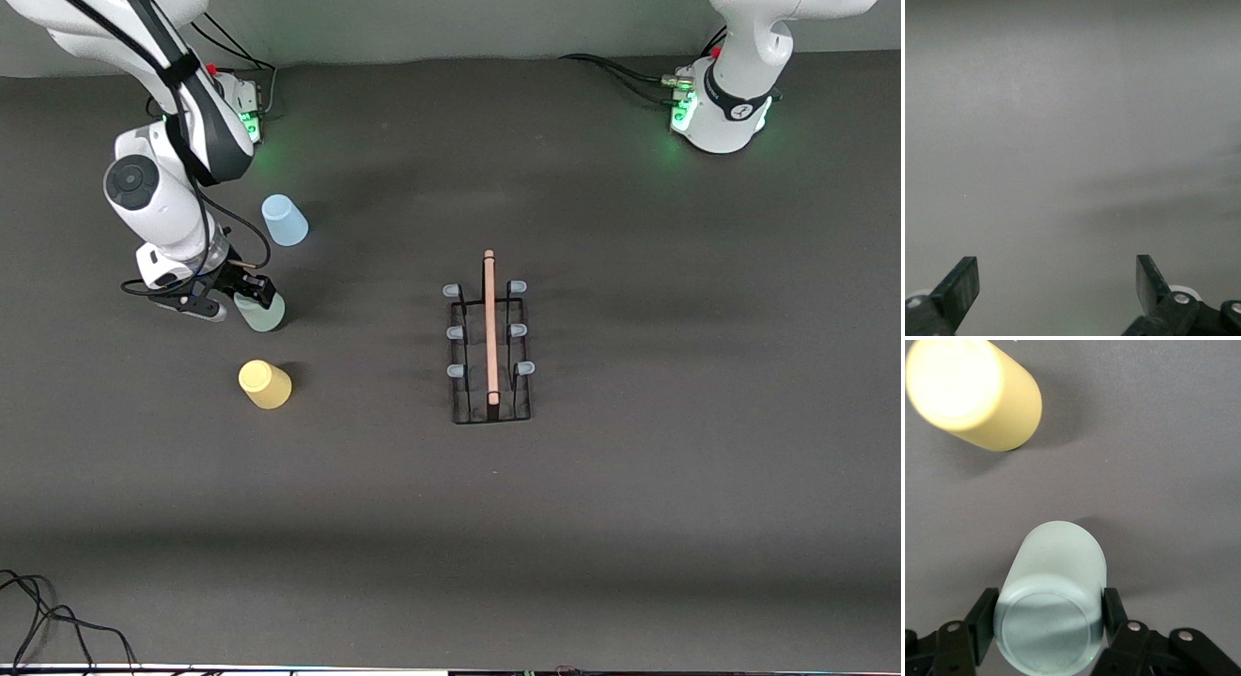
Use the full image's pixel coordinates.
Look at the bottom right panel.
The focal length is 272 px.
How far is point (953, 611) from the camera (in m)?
0.266
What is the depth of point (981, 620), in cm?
12.5
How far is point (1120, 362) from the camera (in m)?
0.220
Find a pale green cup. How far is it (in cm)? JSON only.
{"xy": [1053, 592], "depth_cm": 13.3}
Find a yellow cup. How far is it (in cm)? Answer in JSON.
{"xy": [971, 392], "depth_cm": 14.8}
